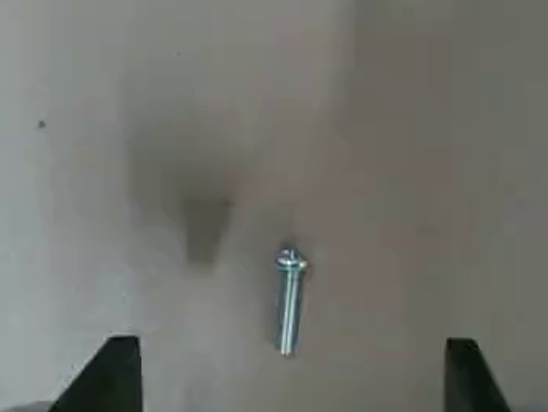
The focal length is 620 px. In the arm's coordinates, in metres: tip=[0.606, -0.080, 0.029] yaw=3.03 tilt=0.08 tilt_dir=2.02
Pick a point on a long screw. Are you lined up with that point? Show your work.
Long screw: pixel (289, 303)
Where the gripper would land: (298, 304)
Offset right in the image: about -0.002 m
Offset up in the image: about 0.001 m
Image right, in the arm's axes = (cos(yaw), sin(yaw)) = (cos(3.03), sin(3.03)) = (-0.994, 0.111)
Image up, in the arm's axes = (-sin(yaw), cos(yaw)) = (-0.111, -0.994)
Move = offset right * image right + offset up * image up = -0.002 * (-0.994, 0.111) + 0.001 * (-0.111, -0.994) = (0.002, -0.001) m
Target = tip + move = (0.606, -0.080) + (0.002, -0.001) = (0.608, -0.081) m
Distance to move = sqrt(0.002^2 + (-0.001)^2) = 0.002 m
Lined up (within 0.02 m)? 0.002 < 0.02, so yes
